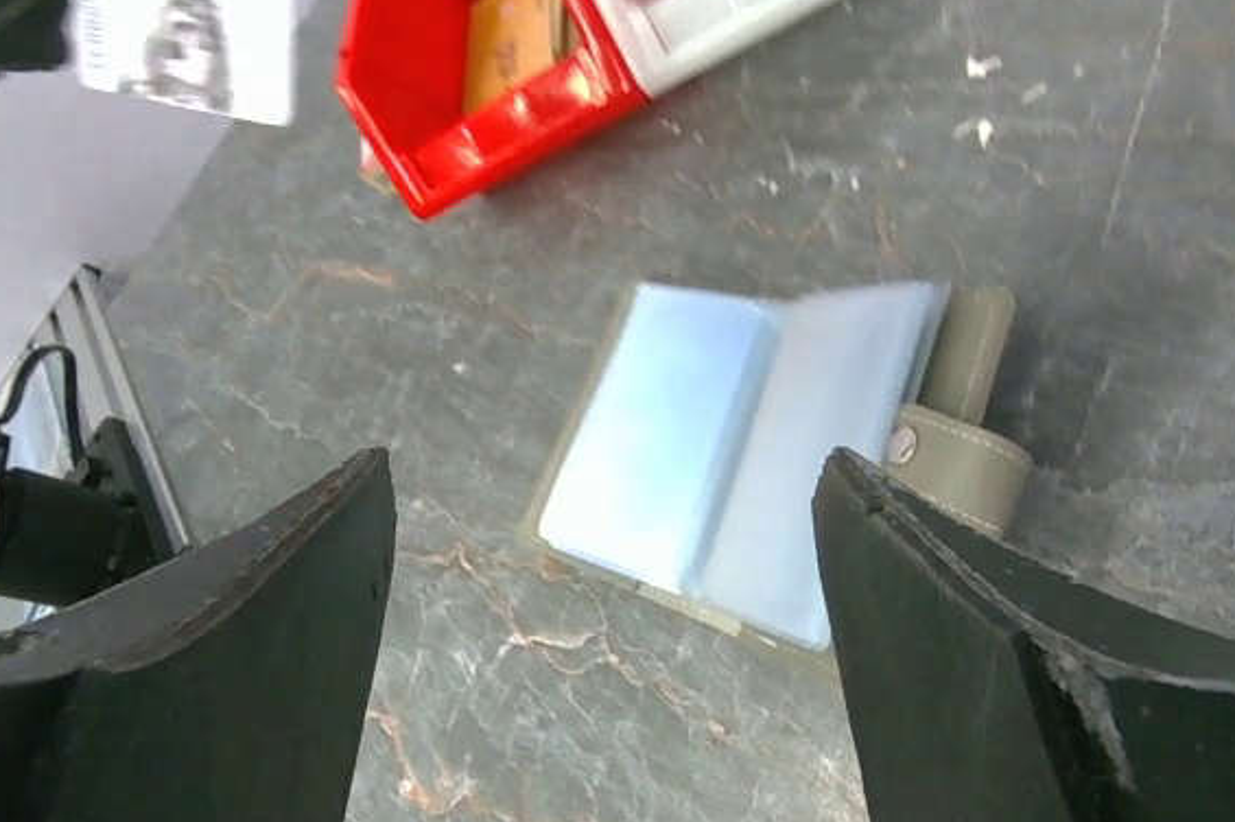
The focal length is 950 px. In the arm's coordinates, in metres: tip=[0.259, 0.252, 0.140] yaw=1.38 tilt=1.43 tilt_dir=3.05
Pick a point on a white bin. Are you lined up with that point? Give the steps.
White bin: at (685, 22)
Going straight down, the gripper lands at: (907, 628)
Gap right in the picture ≈ -0.032 m
Gap up in the picture ≈ 0.207 m
Picture right, in the arm's axes = (cos(yaw), sin(yaw)) = (cos(1.38), sin(1.38)) = (0.190, 0.982)
Picture up, in the arm's axes = (-sin(yaw), cos(yaw)) = (-0.982, 0.190)
Move = gap right * picture right + gap up * picture up = -0.032 * (0.190, 0.982) + 0.207 * (-0.982, 0.190) = (-0.209, 0.008) m
Target = tip + move = (0.259, 0.252) + (-0.209, 0.008) = (0.050, 0.260) m
Length of the move = sqrt((-0.209)^2 + 0.008^2) = 0.209 m
Lined up (within 0.02 m)? 0.209 >= 0.02, so no
